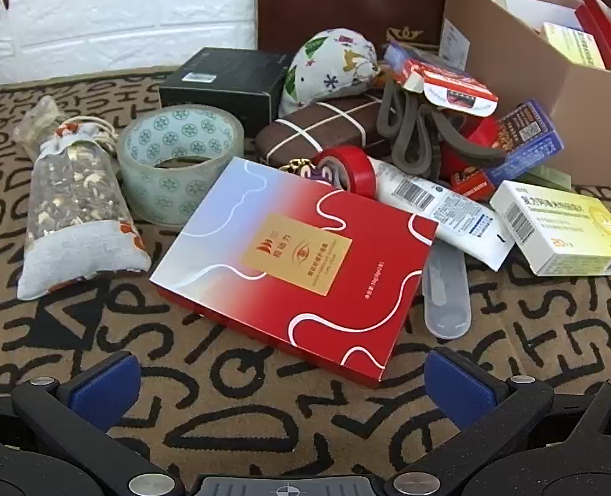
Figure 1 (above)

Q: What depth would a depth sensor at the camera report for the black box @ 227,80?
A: Around 36.4 cm.
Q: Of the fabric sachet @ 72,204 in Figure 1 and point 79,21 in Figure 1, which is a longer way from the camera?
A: Point 79,21 in Figure 1.
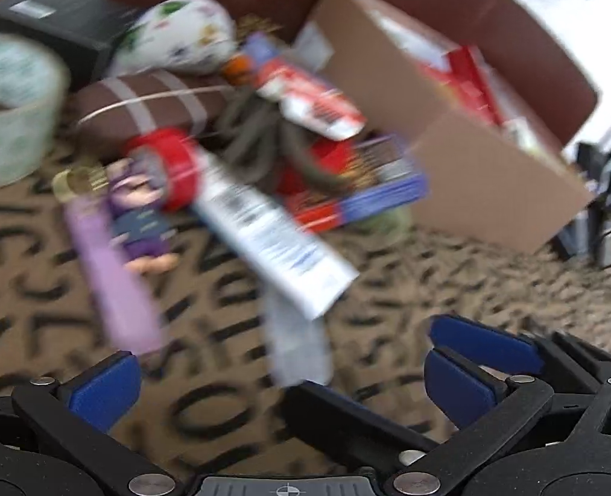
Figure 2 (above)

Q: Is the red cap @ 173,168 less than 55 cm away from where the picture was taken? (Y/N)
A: Y.
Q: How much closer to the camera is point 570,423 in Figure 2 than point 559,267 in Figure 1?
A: 17.1 cm.
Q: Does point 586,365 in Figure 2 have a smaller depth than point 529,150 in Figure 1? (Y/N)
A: Y.
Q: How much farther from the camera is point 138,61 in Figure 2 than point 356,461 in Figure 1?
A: 8.5 cm.
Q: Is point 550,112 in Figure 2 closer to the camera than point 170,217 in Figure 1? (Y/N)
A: N.
